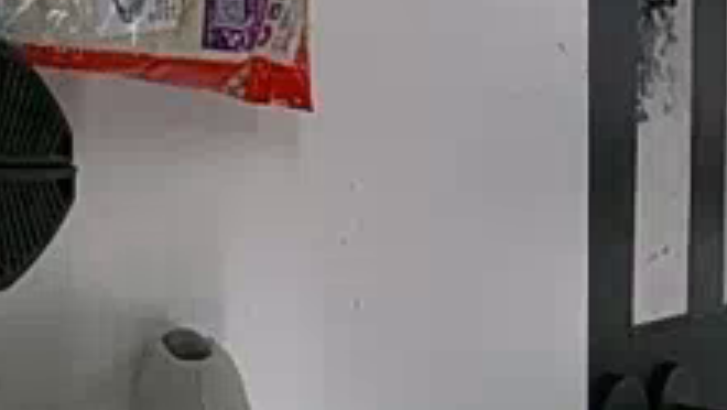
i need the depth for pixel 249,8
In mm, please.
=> The camera is 236 millimeters from pixel 249,8.
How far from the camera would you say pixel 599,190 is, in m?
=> Around 2.102 meters.
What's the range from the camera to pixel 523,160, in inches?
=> The camera is 17.1 inches from pixel 523,160.
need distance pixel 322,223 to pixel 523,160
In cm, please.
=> It comes to 16.5 centimeters.
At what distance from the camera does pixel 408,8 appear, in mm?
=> Maybe 357 millimeters.
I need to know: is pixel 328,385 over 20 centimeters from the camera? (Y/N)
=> Y
